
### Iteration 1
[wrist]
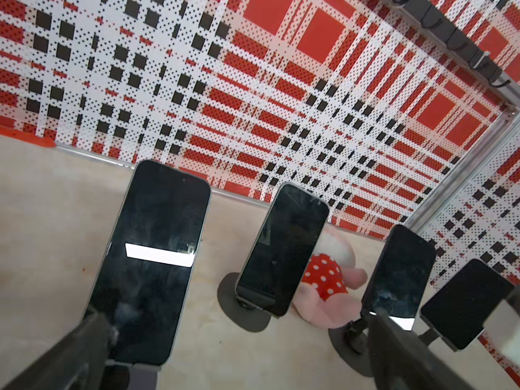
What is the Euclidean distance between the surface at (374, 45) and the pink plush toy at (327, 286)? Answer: It's about 434 mm.
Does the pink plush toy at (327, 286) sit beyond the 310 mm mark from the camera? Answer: yep
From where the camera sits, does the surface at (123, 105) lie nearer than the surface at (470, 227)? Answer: yep
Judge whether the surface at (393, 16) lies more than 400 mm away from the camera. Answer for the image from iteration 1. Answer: yep
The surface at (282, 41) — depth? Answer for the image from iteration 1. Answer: Around 488 mm.

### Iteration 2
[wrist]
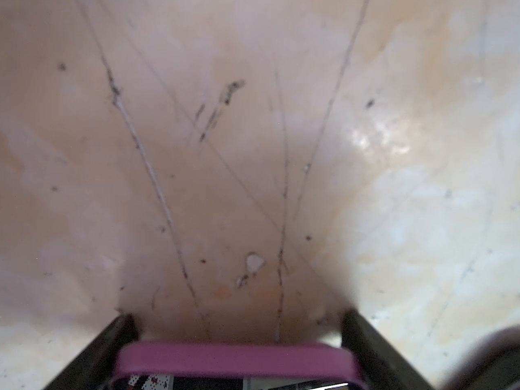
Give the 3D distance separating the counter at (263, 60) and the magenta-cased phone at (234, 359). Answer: 73 mm
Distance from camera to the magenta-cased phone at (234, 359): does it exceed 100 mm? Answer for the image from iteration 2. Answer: nope
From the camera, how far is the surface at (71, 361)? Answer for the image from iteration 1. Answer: Maybe 74 mm.
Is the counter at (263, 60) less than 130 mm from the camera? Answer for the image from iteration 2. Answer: yep
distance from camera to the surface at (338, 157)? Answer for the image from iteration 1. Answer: It's 695 mm away.
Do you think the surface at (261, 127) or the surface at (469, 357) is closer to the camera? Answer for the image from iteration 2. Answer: Closer: the surface at (261, 127)
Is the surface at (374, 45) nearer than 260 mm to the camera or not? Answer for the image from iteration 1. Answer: nope
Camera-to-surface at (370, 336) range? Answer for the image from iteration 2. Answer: Maybe 85 mm.
